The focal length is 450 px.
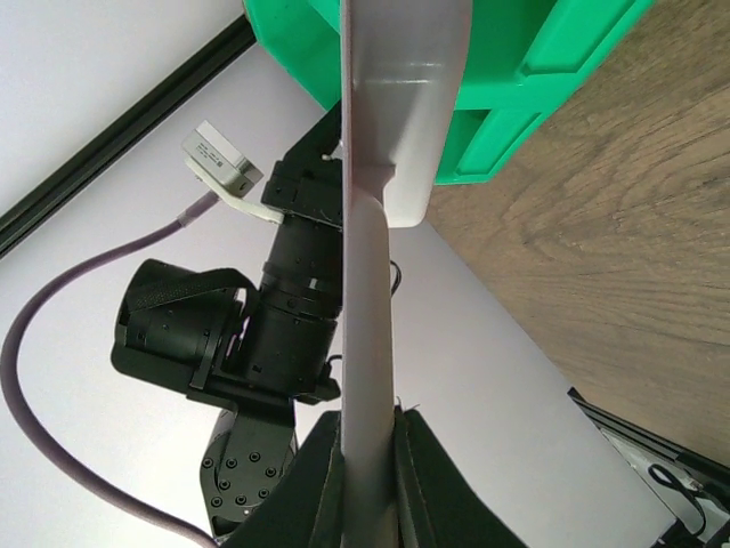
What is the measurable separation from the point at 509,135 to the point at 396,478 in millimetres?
195

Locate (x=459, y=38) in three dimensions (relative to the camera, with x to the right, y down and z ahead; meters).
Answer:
(0.019, -0.045, 0.085)

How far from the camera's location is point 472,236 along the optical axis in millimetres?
508

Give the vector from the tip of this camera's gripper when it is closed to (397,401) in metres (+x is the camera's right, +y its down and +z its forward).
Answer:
(0.050, 0.156, 0.570)

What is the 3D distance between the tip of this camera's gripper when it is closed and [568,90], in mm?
151

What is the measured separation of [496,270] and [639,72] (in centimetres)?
35.3

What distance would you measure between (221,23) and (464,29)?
64.8 cm

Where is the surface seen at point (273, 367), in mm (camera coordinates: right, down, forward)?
(-53, 55, 262)

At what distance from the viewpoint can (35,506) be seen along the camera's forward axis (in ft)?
2.036

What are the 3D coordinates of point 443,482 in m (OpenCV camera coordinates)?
(0.011, 0.029, 0.062)

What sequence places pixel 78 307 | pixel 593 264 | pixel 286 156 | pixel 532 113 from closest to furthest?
pixel 532 113 → pixel 286 156 → pixel 593 264 → pixel 78 307

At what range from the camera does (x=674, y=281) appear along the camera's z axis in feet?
0.884

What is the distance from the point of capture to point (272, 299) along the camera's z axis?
0.263m

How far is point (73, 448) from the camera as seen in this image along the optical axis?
627mm

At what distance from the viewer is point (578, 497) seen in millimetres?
697

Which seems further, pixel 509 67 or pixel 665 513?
pixel 665 513

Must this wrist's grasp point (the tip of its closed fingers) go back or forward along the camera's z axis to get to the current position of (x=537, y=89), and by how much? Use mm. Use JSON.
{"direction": "forward", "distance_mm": 74}

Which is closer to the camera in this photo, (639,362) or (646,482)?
(639,362)

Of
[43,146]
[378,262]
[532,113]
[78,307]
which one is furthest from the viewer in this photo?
[78,307]

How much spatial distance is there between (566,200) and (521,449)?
1.684 feet

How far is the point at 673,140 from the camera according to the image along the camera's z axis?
0.197m

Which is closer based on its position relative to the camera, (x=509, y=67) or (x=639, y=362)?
(x=509, y=67)

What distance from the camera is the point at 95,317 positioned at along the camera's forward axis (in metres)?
0.631

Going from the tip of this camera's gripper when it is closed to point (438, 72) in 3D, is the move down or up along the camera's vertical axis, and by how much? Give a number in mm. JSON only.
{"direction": "up", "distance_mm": 75}

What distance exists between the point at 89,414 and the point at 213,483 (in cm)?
48.3

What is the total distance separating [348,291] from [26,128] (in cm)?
59.1

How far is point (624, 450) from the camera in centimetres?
65.0
